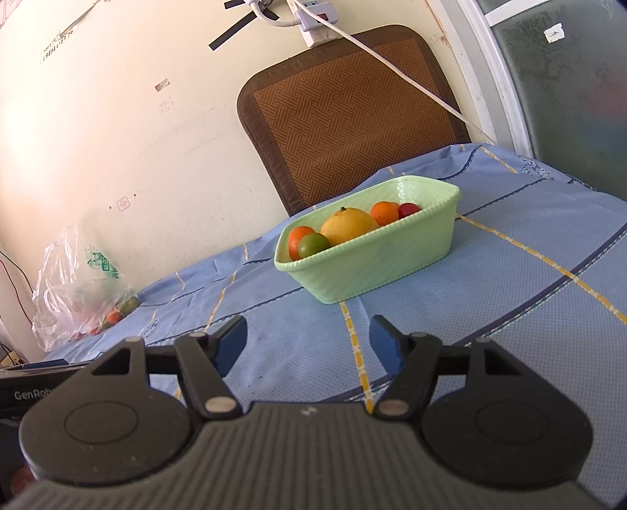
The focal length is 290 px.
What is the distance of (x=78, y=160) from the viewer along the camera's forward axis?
1.610 ft

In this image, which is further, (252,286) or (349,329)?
(252,286)

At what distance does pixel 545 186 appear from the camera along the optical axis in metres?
0.252

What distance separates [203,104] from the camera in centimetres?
46.8

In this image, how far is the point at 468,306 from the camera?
169 millimetres

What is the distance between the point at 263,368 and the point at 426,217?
166 mm

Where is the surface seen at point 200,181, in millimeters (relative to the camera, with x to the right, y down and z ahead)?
(-200, -133, 519)

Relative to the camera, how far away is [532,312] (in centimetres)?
13.4

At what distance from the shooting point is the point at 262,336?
0.247 meters

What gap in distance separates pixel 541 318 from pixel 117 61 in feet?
2.470

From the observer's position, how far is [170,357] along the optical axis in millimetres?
78

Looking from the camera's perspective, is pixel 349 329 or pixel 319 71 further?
pixel 319 71

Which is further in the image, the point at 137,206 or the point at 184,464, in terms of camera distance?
the point at 137,206

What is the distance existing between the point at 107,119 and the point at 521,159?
0.762 m

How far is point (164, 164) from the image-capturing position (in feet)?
1.658

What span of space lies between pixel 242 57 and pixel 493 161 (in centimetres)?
46.3

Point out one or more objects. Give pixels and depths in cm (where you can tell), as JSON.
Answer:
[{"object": "small red fruit", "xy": [408, 209]}, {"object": "green fruit", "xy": [312, 244], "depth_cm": 24.5}, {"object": "large yellow fruit", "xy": [347, 225], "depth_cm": 25.7}]

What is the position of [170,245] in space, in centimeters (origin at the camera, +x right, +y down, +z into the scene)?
(-28.4, -1.4, 56.4)
